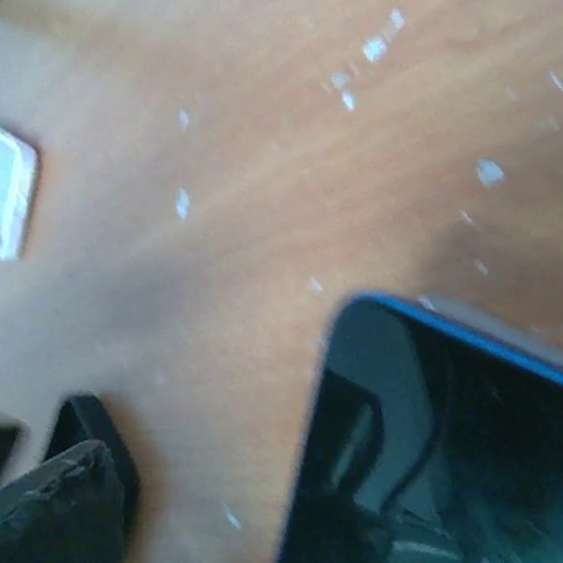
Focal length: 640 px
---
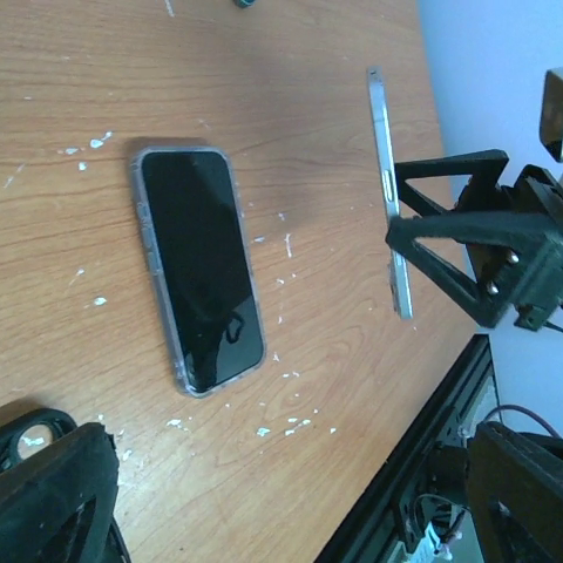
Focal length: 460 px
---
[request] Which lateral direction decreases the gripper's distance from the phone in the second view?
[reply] left
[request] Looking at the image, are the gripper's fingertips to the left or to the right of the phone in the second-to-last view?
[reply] left
